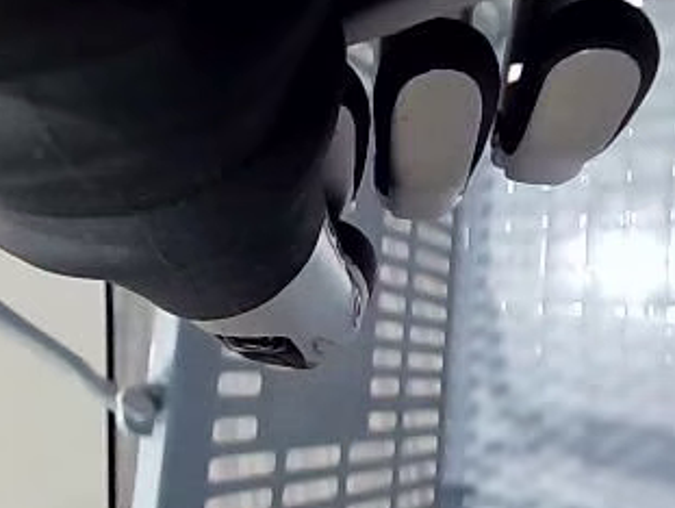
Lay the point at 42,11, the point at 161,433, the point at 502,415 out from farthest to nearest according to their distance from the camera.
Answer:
the point at 502,415 → the point at 161,433 → the point at 42,11

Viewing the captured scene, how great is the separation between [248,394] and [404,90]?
19.5 centimetres

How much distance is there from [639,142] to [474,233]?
0.09 m

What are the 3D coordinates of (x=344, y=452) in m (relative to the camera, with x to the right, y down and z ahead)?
(0.003, 0.094, 0.306)

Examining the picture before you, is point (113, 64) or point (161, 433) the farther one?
point (161, 433)

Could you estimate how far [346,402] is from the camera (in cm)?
30.6

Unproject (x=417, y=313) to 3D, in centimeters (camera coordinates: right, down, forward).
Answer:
(4.1, 3.1, 33.8)

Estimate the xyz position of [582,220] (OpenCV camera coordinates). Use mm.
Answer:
(118, -16, 324)

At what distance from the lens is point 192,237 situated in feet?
0.24

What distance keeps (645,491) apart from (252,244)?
0.923ft

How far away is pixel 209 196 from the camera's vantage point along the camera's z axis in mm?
67

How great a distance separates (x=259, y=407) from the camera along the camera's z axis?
0.27 meters

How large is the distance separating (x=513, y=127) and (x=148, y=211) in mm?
64

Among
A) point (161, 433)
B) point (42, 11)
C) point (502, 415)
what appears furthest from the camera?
point (502, 415)

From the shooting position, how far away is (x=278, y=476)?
274 millimetres

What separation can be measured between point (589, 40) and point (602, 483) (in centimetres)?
26.7

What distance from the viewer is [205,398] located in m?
0.25

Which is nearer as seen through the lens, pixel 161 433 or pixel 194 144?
pixel 194 144

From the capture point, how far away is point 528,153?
0.11 metres

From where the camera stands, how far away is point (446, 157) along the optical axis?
107 mm

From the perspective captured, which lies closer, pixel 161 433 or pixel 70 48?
pixel 70 48

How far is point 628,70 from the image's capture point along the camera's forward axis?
0.09 m
